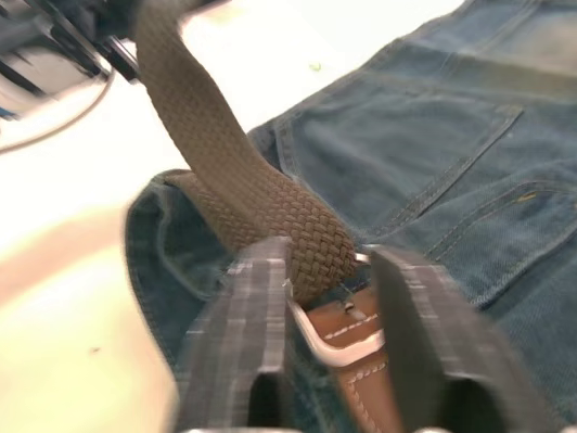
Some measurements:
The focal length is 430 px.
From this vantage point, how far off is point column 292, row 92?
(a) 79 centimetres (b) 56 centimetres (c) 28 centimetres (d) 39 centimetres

(d)

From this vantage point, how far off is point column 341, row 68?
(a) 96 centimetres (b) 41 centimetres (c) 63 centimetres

(b)

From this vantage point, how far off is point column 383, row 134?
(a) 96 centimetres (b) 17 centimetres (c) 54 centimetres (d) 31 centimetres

(d)

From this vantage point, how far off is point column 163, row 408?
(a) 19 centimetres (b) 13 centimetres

(a)

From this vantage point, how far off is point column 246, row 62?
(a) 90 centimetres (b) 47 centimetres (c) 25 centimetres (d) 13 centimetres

(b)

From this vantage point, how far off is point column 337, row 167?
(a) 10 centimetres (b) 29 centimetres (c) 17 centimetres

(b)

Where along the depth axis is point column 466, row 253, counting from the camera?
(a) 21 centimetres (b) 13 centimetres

(a)

